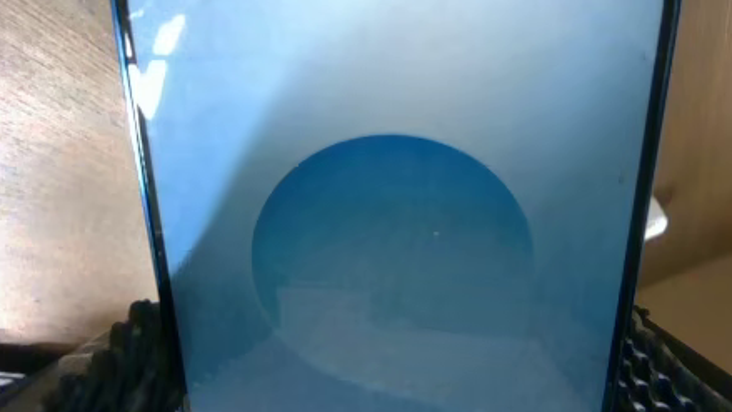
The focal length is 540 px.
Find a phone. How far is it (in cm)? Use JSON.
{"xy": [396, 79], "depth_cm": 7.5}
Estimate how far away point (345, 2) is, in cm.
7.3
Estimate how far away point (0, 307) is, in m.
0.386
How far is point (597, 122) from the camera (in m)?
0.075
